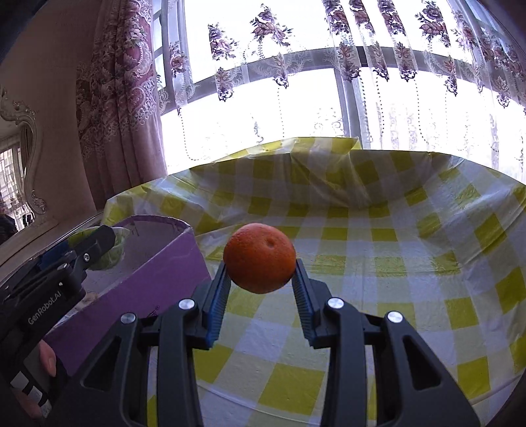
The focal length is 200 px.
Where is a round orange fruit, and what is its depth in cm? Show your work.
Pixel: (258, 254)
Edge pixels: (227, 242), (292, 274)
Apparent size = √((292 − 227)² + (274 − 242)²) = 72 px
True size ≈ 3.9 cm
Distance from the camera = focal length × true size / apparent size = 200 × 3.9 / 72 = 10.8 cm
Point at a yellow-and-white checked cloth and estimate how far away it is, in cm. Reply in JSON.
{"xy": [422, 236], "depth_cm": 32.9}
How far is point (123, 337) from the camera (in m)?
0.052
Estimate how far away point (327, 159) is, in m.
0.491
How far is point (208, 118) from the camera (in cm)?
63.8
